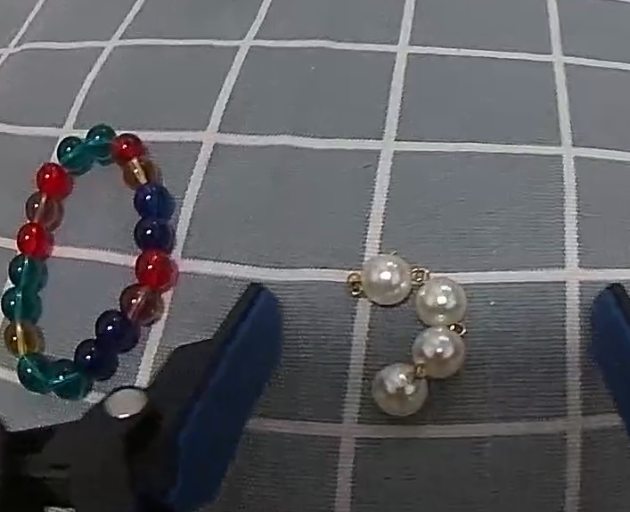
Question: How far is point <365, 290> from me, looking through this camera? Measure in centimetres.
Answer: Estimated at 12.8 cm.

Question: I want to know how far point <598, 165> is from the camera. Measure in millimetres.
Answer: Its depth is about 136 mm.

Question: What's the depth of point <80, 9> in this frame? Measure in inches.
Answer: It's roughly 7.1 in from the lens.

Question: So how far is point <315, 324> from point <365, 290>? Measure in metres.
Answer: It's about 0.014 m.

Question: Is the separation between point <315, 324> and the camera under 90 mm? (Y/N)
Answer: N

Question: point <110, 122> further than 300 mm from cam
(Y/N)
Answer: N

